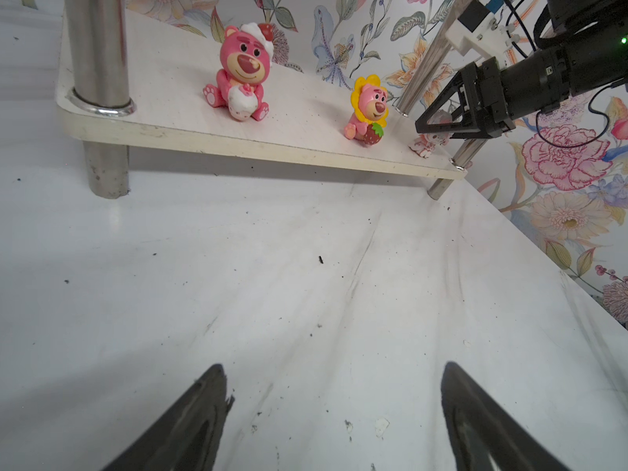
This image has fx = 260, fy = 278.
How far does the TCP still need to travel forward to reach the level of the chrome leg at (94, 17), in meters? 0.100 meters.
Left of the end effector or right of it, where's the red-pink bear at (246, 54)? Left.
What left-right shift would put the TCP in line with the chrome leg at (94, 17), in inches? Left: 4.6 inches.
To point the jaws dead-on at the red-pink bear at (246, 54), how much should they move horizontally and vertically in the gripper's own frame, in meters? Left: 0.063 meters, up: 0.107 meters.
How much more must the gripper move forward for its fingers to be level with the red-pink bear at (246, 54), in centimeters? 16.7 centimeters.
